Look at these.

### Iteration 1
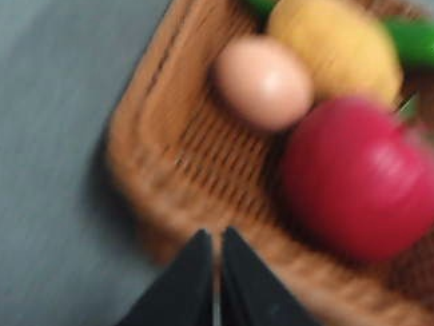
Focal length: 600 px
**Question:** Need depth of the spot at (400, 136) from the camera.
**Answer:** 26.7 centimeters


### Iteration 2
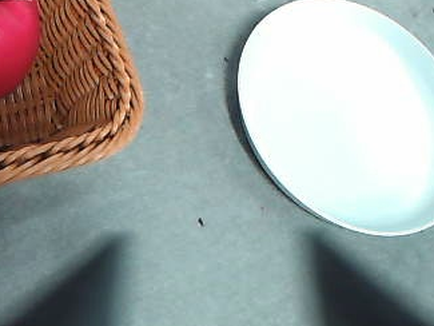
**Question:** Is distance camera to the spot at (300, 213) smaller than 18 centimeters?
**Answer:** Nope

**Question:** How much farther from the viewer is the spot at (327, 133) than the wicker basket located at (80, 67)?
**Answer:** 8.9 centimeters

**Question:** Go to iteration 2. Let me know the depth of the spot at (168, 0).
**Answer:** 43.1 centimeters

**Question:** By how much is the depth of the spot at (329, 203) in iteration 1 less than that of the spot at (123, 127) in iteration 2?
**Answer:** 4.9 centimeters


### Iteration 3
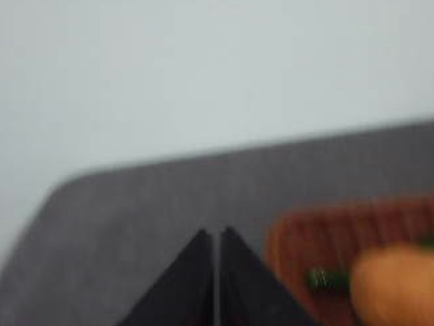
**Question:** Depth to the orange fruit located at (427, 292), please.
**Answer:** 38.5 centimeters

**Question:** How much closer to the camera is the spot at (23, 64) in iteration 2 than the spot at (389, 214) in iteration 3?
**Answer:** 17.4 centimeters

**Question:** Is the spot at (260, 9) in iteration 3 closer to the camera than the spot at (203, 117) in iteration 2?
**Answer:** Nope

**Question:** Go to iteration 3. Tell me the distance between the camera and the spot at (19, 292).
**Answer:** 58.8 centimeters

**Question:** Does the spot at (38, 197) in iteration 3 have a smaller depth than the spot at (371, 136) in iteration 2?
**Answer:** Nope

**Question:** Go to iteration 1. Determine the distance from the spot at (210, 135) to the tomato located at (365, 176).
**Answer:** 9.2 centimeters

